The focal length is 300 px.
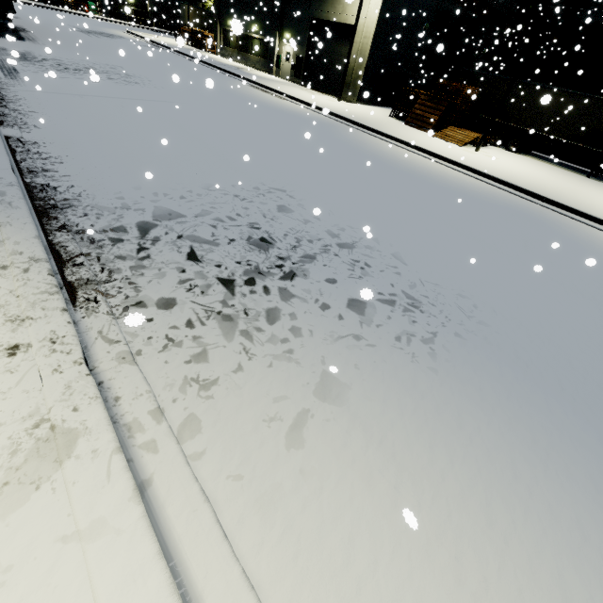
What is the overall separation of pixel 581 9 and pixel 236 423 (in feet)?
150

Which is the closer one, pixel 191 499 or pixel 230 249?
pixel 191 499

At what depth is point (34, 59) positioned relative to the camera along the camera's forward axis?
1446cm

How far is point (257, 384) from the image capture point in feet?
11.0

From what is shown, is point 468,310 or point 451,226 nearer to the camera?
point 468,310

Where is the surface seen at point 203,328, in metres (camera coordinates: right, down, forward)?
(-1.25, 0.34, 3.82)

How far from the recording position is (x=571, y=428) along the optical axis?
3723mm

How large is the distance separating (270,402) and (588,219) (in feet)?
45.8

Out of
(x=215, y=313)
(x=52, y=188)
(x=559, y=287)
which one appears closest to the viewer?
(x=215, y=313)

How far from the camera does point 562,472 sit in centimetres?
324

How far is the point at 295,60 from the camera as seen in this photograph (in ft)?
88.1

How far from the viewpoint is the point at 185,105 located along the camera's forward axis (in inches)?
521

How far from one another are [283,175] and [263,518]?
27.1 ft

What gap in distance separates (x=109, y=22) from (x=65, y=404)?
67.8 metres

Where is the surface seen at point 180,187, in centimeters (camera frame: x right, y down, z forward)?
(-275, -260, 684)

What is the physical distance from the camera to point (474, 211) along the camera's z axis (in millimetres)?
9547

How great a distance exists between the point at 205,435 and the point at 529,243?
9525 mm

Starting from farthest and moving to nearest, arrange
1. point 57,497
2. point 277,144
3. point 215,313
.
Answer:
point 277,144, point 215,313, point 57,497

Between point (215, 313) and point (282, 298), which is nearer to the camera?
point (215, 313)

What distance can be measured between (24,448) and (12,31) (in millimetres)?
30549

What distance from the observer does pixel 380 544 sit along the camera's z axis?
2.45 metres

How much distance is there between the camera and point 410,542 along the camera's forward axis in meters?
2.51

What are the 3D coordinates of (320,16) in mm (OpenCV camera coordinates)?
(1516, -22377, 23672)
